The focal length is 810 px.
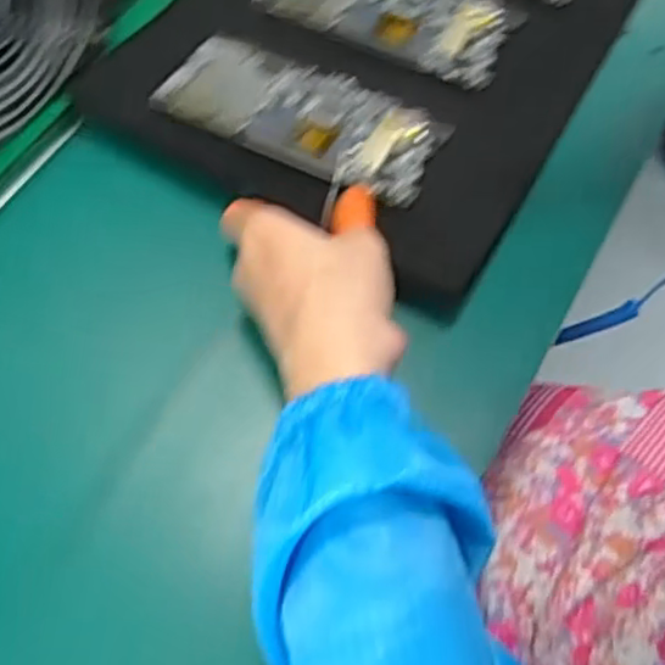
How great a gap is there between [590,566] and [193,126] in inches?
12.77

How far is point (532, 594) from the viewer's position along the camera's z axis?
1.532 ft

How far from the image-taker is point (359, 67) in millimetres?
475

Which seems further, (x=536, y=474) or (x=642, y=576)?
(x=536, y=474)

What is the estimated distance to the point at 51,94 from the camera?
0.45m

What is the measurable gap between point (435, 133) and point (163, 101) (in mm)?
153

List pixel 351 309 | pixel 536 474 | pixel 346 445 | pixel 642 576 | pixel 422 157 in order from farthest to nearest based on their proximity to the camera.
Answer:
pixel 536 474 > pixel 422 157 > pixel 642 576 > pixel 351 309 > pixel 346 445

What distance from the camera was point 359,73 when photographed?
0.47m

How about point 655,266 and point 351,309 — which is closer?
point 351,309

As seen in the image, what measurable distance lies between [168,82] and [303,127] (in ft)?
0.27

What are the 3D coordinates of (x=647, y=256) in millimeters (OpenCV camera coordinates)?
(530, -128, 1342)

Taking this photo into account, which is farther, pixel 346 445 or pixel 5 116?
pixel 5 116

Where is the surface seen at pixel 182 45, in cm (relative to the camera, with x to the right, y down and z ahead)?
(-8.8, -16.8, 47.0)

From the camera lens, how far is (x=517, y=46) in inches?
18.97

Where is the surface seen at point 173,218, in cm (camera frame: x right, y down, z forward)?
(-10.4, -7.5, 53.3)

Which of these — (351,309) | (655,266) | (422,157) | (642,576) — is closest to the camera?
(351,309)

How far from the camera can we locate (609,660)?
0.39 metres

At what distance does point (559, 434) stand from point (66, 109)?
347 mm

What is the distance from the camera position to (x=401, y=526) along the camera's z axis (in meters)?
0.31

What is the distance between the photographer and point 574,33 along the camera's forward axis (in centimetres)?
48.4

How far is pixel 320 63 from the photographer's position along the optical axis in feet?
1.56

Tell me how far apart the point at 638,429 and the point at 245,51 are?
0.33m

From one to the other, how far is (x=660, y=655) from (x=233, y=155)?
32.1 centimetres
